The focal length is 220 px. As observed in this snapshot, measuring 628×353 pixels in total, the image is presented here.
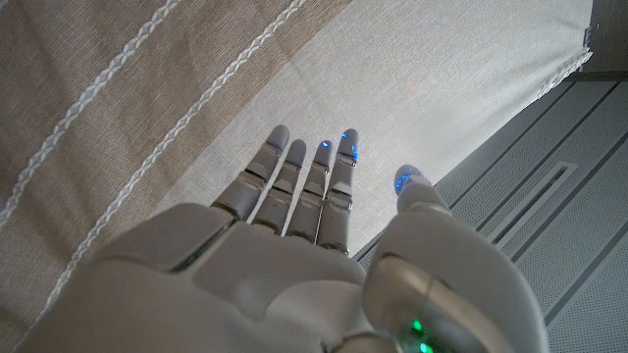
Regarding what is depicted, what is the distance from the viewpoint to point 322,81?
0.878ft

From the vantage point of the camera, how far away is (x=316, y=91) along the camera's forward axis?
0.269 meters
